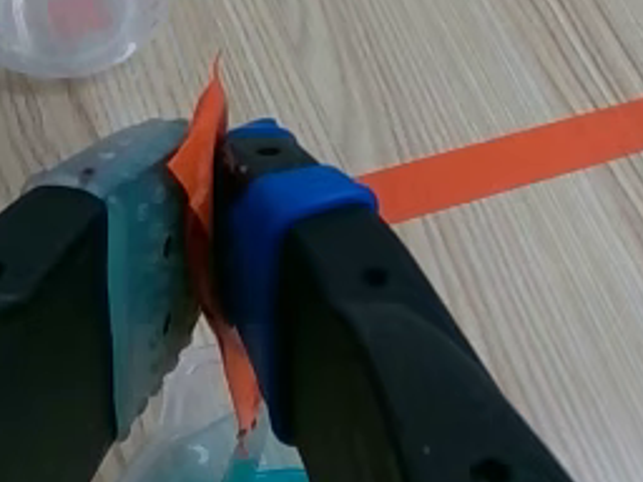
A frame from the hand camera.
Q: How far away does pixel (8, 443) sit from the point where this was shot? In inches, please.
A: Approximately 3.4 inches.
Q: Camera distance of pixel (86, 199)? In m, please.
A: 0.102 meters from the camera.
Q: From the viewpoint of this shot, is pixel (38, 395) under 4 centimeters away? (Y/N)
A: N
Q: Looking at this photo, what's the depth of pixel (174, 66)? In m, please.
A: I'd estimate 0.342 meters.
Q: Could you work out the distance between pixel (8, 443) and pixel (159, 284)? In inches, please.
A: Just about 1.4 inches.
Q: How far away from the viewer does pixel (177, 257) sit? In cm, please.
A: Somewhere near 12.3 centimeters.
